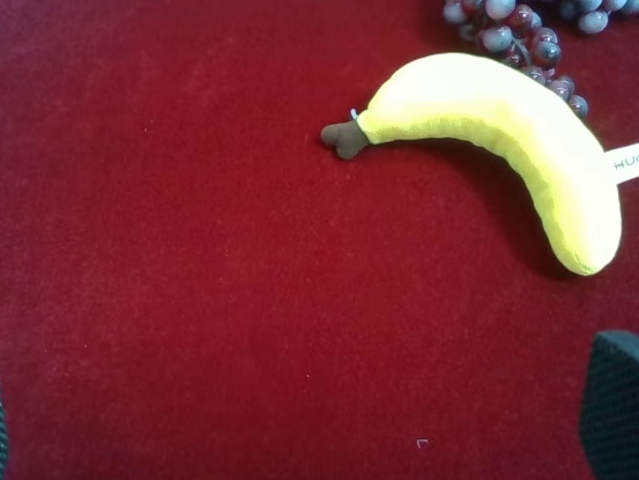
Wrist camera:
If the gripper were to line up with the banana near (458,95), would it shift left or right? right
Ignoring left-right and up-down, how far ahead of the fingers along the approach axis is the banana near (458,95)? 31.4 cm
